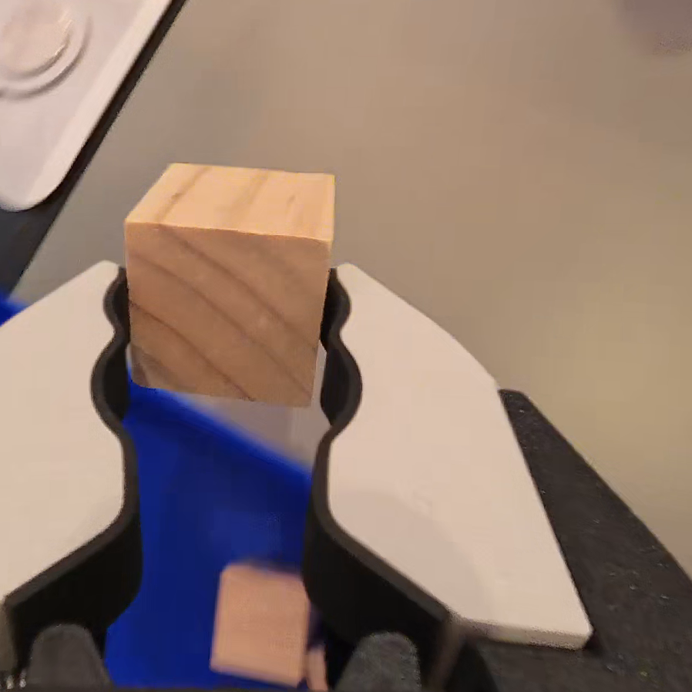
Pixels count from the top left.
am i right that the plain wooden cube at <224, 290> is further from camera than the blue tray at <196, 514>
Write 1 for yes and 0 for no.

0

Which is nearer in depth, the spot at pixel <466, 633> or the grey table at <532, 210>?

spot at pixel <466, 633>

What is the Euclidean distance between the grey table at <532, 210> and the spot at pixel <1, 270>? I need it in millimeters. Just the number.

322

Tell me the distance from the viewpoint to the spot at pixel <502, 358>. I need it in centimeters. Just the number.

32.1

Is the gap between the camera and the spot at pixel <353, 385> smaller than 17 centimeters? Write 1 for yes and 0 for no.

1

